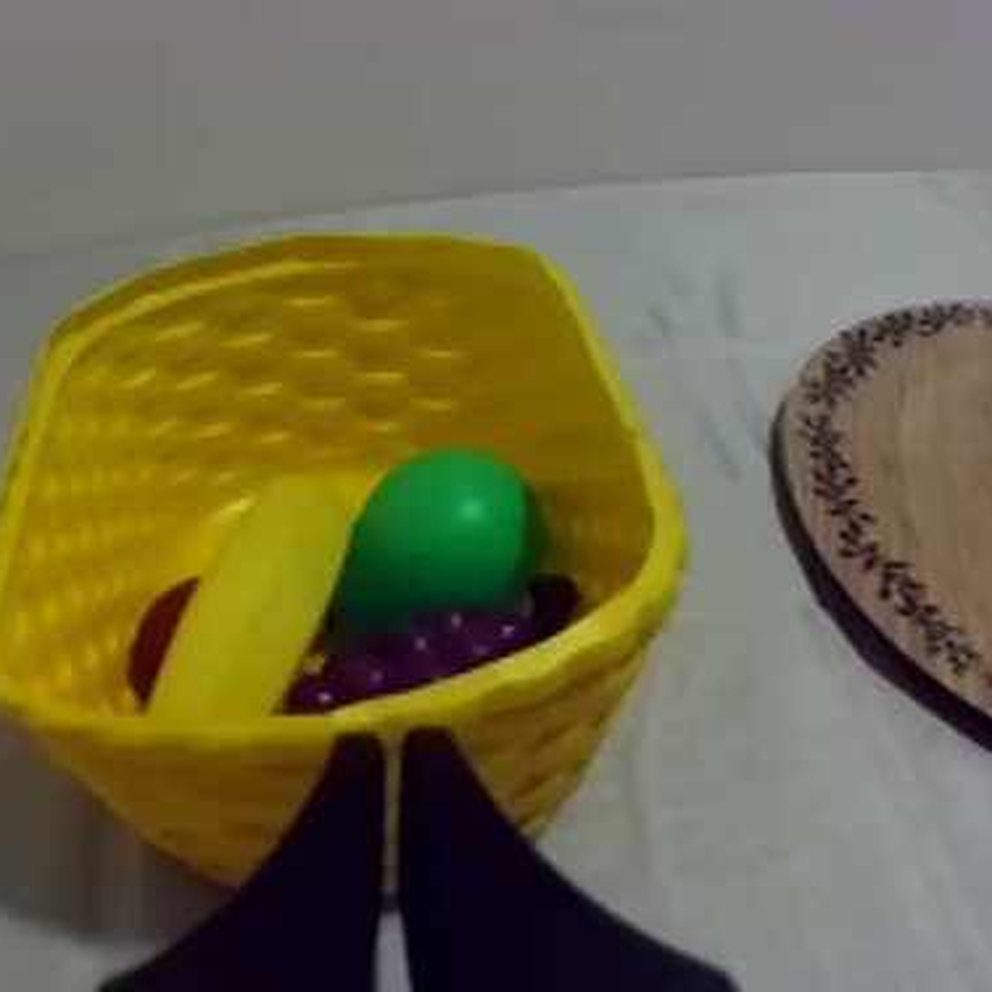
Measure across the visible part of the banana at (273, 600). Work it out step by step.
Actual size ≈ 3.8 cm
Endpoints: (208, 573), (319, 620)
Size in pixels = √((319 - 208)² + (620 - 573)²) = 121 px
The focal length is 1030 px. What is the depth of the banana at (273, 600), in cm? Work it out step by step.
Depth = focal length · actual size / size in pixels = 1030 · 3.8 / 121 = 32.3 cm
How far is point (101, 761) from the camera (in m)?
0.230
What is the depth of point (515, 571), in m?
0.330
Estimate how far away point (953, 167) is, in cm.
63.6
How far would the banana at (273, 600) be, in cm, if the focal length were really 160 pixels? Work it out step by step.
Depth = focal length · actual size / size in pixels = 160 · 3.8 / 121 = 5.0 cm
